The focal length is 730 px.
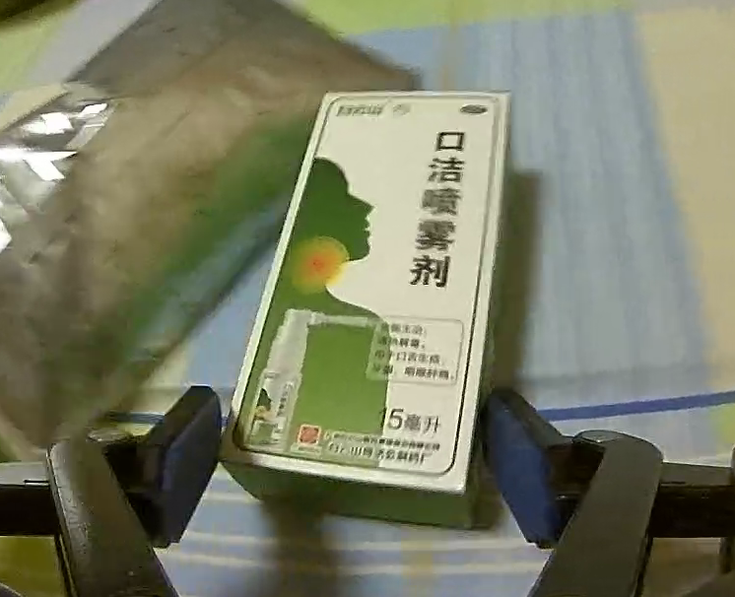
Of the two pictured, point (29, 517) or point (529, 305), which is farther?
point (529, 305)

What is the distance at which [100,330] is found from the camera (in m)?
0.19

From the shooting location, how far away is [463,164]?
16.5 cm

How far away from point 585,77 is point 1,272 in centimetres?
20.6

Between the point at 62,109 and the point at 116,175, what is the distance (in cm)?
2.8

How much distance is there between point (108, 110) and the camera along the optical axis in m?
0.19

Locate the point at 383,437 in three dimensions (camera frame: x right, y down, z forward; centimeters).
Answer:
(0.3, 2.6, 13.7)

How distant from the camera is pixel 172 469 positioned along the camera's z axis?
0.11 metres

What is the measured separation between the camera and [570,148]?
0.23 meters

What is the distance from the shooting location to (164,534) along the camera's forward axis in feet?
0.34

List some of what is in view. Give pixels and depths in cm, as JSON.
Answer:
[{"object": "green-and-white spray box", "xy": [383, 274], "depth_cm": 15.3}, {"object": "checked tablecloth", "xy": [728, 175], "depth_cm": 21.4}, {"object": "silver foil pouch", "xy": [117, 215], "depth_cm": 19.3}]

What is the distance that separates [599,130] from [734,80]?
0.06 metres

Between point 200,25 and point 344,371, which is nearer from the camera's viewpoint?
point 344,371

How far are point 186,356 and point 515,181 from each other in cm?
11.4

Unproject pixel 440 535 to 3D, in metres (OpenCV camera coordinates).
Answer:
(0.017, 0.056, 0.168)

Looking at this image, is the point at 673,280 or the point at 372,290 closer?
the point at 372,290

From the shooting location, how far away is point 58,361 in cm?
18.7

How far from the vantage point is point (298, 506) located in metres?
0.18
